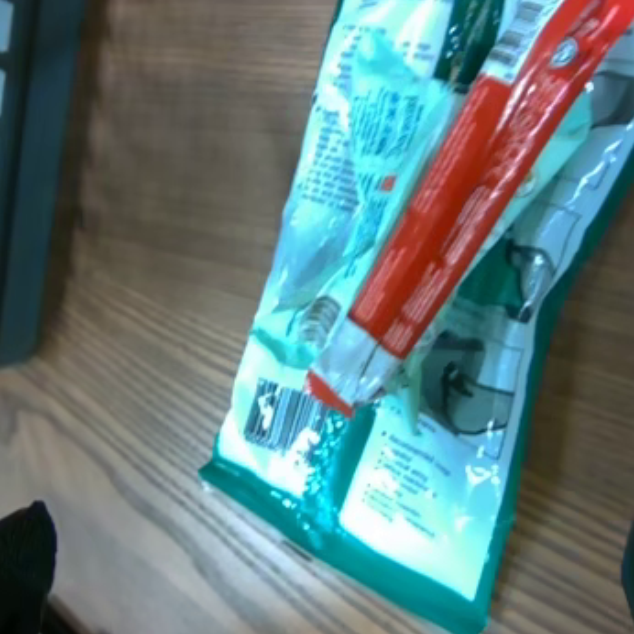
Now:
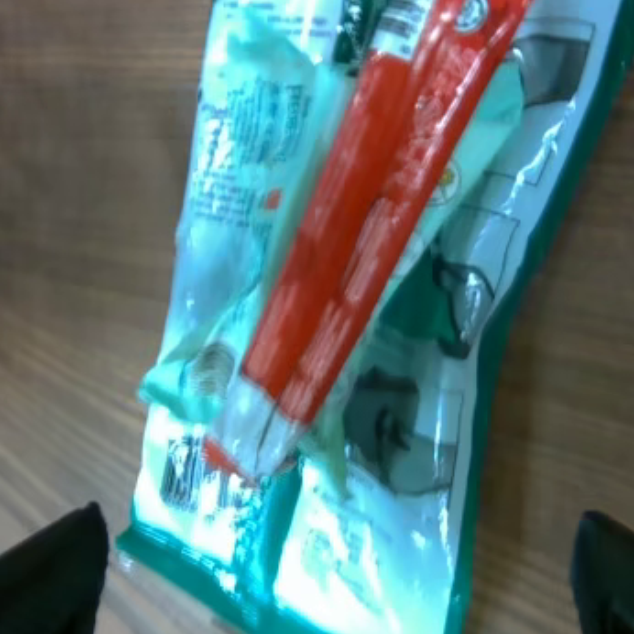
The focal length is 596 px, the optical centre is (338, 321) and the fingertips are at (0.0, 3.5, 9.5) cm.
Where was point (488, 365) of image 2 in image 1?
[543, 330]
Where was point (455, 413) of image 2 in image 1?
[514, 366]
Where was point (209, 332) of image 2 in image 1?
[322, 286]
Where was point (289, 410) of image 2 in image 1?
[389, 347]
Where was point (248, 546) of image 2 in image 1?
[318, 480]
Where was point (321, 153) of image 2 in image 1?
[431, 149]
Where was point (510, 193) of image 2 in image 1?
[574, 193]
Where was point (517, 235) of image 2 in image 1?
[577, 227]
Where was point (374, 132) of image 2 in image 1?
[478, 136]
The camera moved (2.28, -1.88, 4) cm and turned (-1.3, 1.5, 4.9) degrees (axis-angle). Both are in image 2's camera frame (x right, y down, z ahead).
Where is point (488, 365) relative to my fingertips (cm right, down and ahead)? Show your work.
Match in image 1: (543, 330)
Lens distortion: small
Without the rotation = (543, 330) rotated by (1.3, -1.5, -4.9) degrees = (525, 300)
Parallax in y = 300 - 365 = -65 px
Pixels from centre = 300 - 321 = -21 px
Depth = (focal length * move down - pixels from centre * move ahead) / parallax = (596 * (-1.88) - (-21) * 4) / (-65) = (-1120.48 - (-84)) / (-65) = -1036.48 / (-65) = 15.9 cm
Right of the camera = (x - centre x) * depth / focal length = (488 - 338) * 15.9 / 596 = 4.0 cm
Down from the camera = (y - centre y) * depth / focal length = (365 - 321) * 15.9 / 596 = 1.2 cm
From the fingertips = (right, down, depth) - fingertips = (4.0, 1.2, 15.9) - (0.0, 3.5, 9.5) = (4.0, -2.3, 6.4) cm
Would the fingertips close on that exact spot? no
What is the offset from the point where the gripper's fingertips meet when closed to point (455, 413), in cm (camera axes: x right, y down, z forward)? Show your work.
Match in image 1: (514, 366)
Lens distortion: small
Without the rotation = (514, 366) rotated by (1.3, -1.5, -4.9) degrees = (500, 338)
Parallax in y = 338 - 413 = -75 px
Pixels from centre = 338 - 321 = 17 px
Depth = (focal length * move down - pixels from centre * move ahead) / parallax = (596 * (-1.88) - 17 * 4) / (-75) = (-1120.48 - 68) / (-75) = -1188.48 / (-75) = 15.8 cm
Right of the camera = (x - centre x) * depth / focal length = (455 - 338) * 15.8 / 596 = 3.1 cm
Down from the camera = (y - centre y) * depth / focal length = (413 - 321) * 15.8 / 596 = 2.4 cm
From the fingertips = (right, down, depth) - fingertips = (3.1, 2.4, 15.8) - (0.0, 3.5, 9.5) = (3.1, -1.1, 6.3) cm
Would the fingertips close on that exact spot? no
